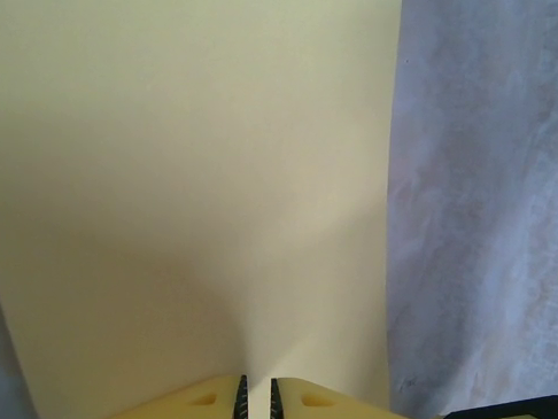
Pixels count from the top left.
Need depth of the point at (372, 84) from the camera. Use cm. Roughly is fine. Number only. 12
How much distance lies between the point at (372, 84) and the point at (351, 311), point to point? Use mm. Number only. 60
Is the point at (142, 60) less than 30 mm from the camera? no
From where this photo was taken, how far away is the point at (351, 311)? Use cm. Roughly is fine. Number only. 12
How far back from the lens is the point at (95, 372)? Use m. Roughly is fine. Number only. 0.07
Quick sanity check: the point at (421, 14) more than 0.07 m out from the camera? yes
